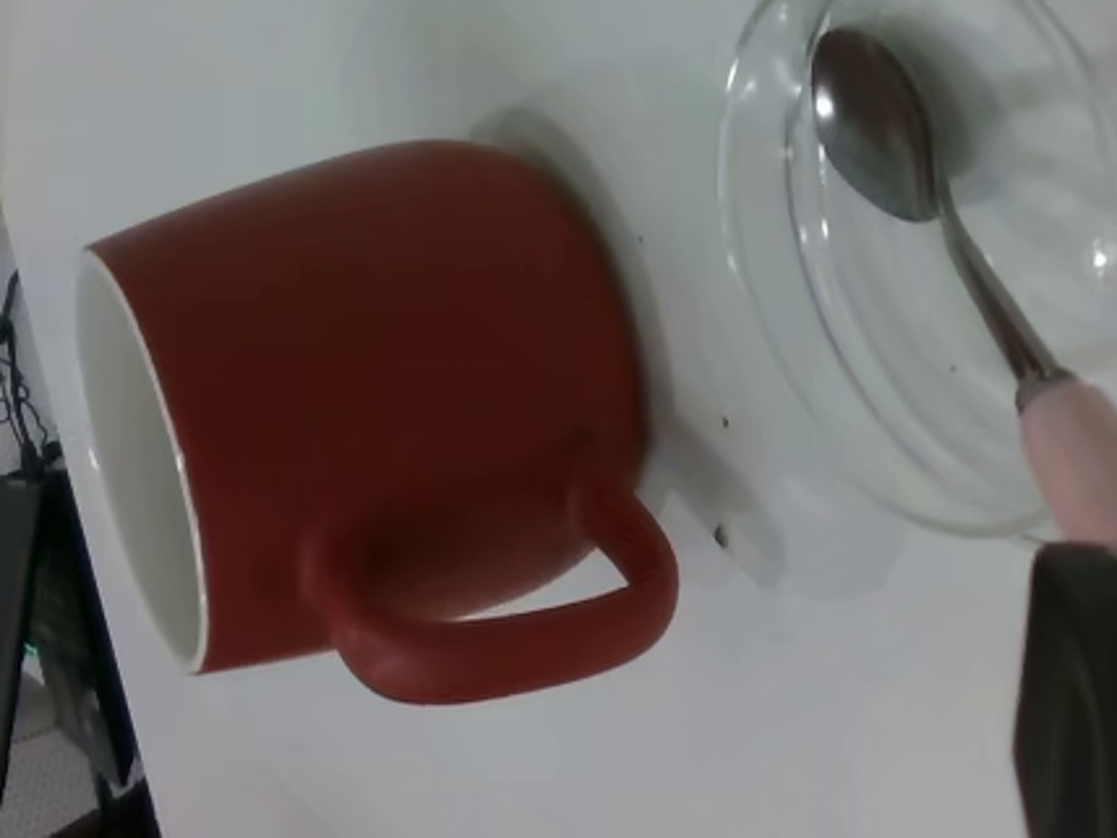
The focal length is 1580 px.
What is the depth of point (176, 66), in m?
0.53
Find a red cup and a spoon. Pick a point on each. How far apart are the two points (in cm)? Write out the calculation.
Red cup: at (364, 387), depth ≈ 26.5 cm
Spoon: at (1105, 486), depth ≈ 13.5 cm
Gap in the image plane ≈ 8.0 cm
Depth gap = 26.5 − 13.5 = 13.0 cm
Total distance = √(gap in the image plane² + depth gap²) = √(8.0² + 13.0²) = 15.3 cm
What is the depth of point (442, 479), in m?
0.27
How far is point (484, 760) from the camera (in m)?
0.42
